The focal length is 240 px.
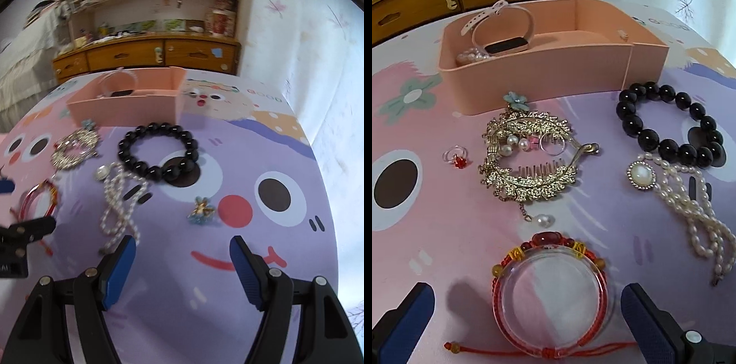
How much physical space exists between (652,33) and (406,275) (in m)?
0.26

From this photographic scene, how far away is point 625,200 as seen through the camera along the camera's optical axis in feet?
0.47

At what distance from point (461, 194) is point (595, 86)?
13.5cm

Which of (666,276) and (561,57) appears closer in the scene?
(666,276)

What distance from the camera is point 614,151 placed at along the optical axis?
16.1 cm

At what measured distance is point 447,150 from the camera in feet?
0.53

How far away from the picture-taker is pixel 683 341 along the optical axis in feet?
0.20

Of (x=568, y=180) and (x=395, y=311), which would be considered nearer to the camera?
(x=395, y=311)

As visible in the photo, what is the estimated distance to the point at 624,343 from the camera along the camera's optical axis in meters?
0.10

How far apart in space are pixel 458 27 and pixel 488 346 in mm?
280

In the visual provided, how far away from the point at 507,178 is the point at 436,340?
0.347 ft

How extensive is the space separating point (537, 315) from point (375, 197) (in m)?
0.14

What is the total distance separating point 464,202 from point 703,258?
0.16 metres

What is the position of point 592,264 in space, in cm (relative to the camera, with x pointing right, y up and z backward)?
(2.1, -4.2, -11.8)

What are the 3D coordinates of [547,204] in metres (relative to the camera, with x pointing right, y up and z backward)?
(-0.004, -0.014, -0.140)

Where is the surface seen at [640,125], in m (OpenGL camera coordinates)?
(0.062, 0.042, -0.161)

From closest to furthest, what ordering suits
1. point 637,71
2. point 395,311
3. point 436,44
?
point 395,311 → point 637,71 → point 436,44

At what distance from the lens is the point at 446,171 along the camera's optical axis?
15.3 cm

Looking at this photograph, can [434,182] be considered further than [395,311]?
Yes

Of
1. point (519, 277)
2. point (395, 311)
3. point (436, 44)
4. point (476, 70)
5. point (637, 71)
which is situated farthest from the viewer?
point (436, 44)

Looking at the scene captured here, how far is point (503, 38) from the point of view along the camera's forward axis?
0.784 feet

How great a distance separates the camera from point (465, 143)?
0.17 meters

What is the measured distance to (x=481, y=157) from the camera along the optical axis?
6.22 inches
